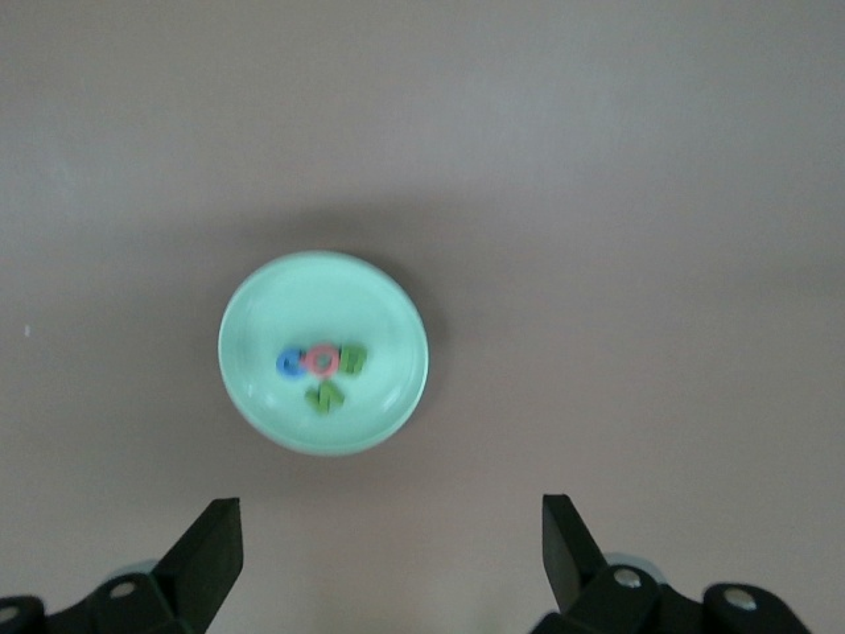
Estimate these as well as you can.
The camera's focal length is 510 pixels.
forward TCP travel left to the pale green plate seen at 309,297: 13 inches.
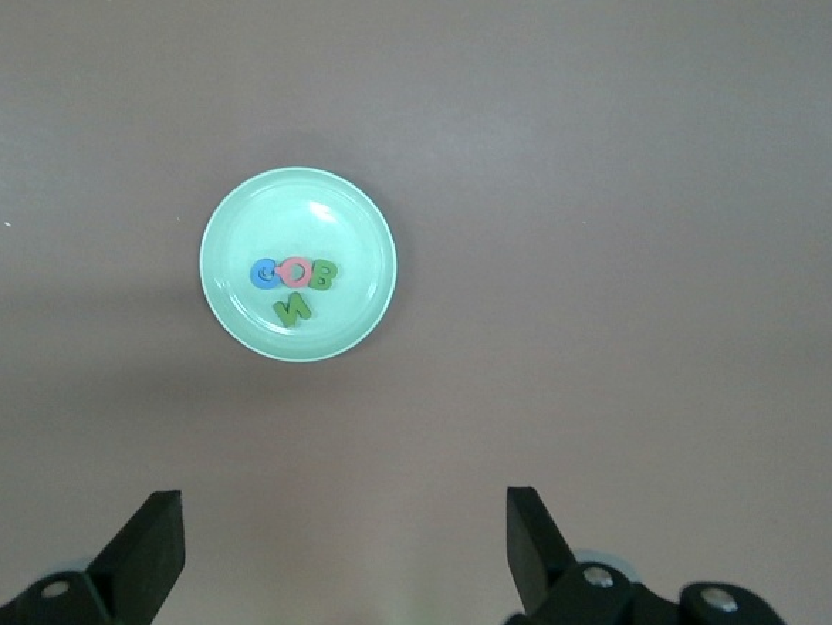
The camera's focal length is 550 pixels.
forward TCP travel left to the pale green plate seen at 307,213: 17 inches.
